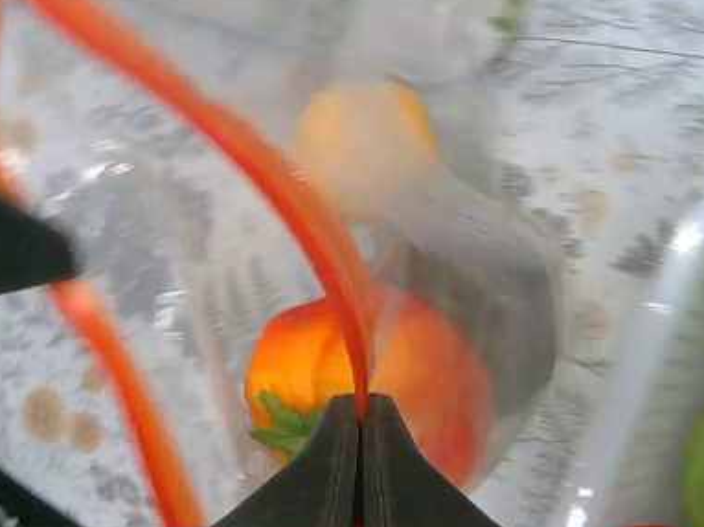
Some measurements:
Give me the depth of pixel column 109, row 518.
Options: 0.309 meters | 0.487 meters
0.487 meters
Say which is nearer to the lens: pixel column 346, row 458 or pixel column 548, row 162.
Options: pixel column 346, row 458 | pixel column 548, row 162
pixel column 346, row 458
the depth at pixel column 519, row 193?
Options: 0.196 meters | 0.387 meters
0.387 meters
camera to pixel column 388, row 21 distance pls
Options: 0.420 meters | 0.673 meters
0.420 meters
